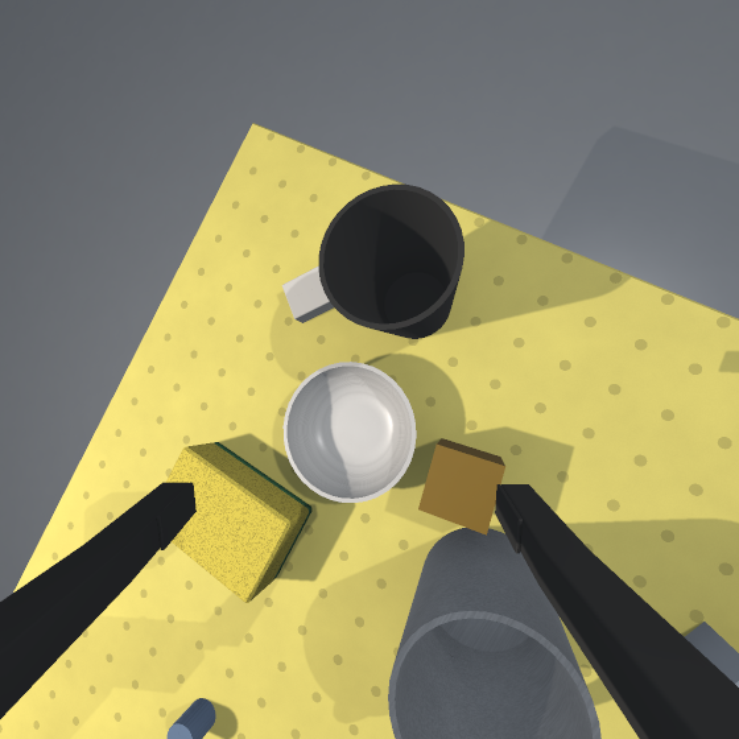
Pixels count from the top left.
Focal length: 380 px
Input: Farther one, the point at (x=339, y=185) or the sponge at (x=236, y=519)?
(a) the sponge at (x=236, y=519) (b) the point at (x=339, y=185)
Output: (b) the point at (x=339, y=185)
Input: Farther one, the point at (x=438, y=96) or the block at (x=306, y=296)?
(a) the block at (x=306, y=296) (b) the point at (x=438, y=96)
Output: (b) the point at (x=438, y=96)
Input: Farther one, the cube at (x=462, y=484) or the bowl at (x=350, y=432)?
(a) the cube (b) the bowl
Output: (b) the bowl
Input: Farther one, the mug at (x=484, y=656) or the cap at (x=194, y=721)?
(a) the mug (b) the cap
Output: (b) the cap
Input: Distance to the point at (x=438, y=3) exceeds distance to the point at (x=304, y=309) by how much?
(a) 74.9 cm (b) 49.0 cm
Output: (a) 74.9 cm
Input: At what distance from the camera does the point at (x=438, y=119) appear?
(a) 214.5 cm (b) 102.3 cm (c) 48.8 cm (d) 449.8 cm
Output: (b) 102.3 cm
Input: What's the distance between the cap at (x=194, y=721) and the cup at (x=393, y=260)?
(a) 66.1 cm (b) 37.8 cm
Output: (b) 37.8 cm
